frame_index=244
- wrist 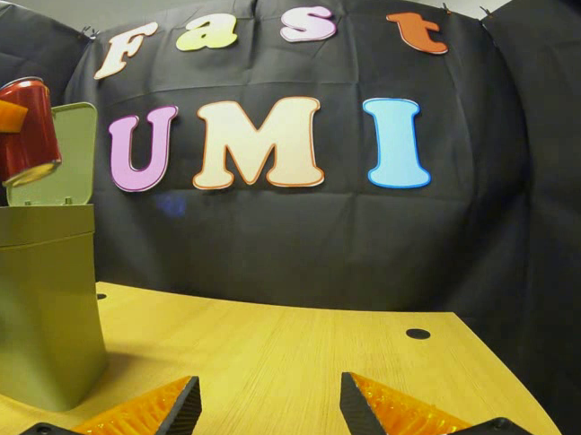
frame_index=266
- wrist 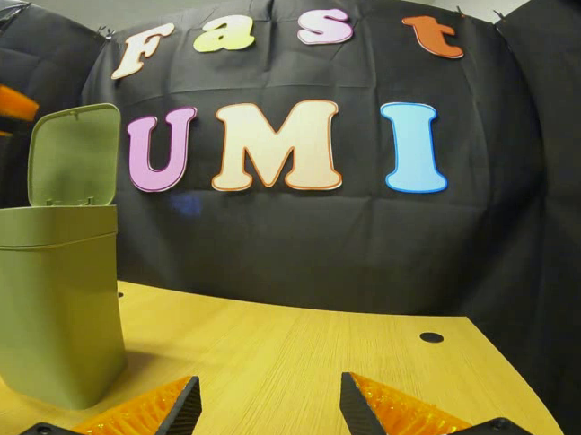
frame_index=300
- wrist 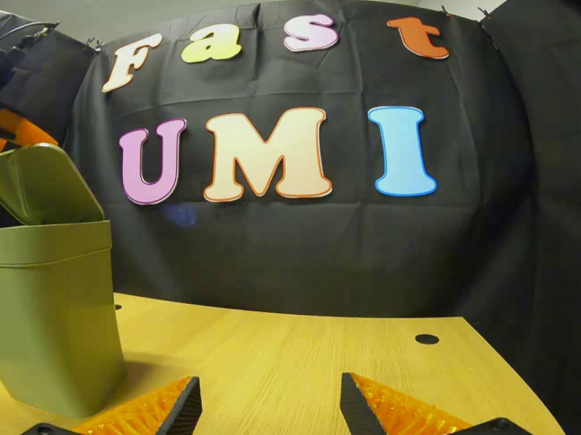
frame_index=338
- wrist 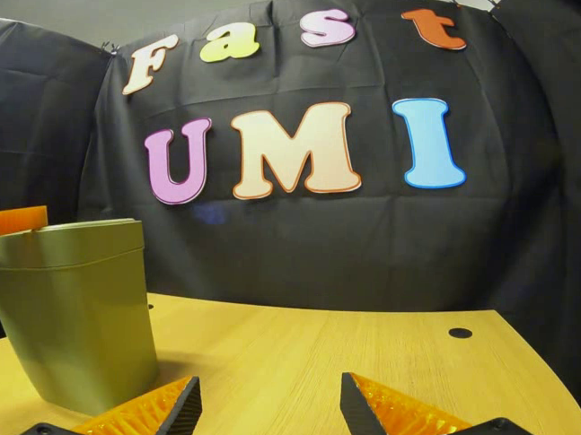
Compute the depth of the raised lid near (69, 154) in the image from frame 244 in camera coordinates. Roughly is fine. approximately 343 mm
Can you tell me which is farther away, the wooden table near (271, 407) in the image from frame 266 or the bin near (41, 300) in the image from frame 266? the wooden table
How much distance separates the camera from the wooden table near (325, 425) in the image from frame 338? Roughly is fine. approximately 263 mm
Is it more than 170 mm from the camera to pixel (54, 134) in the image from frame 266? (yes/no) yes
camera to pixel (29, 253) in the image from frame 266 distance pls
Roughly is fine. approximately 194 mm
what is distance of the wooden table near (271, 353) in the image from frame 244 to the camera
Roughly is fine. approximately 447 mm
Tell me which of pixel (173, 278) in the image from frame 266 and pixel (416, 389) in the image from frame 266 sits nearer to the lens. pixel (416, 389) in the image from frame 266
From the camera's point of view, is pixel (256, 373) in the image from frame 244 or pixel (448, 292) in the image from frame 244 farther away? pixel (448, 292) in the image from frame 244
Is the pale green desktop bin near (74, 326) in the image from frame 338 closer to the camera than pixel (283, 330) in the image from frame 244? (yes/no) yes
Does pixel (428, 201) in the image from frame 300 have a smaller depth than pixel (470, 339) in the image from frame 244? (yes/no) no
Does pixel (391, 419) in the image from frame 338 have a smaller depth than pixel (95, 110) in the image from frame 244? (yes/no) yes
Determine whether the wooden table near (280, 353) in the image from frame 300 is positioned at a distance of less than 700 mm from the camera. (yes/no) yes
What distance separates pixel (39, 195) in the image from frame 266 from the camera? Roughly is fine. approximately 353 mm
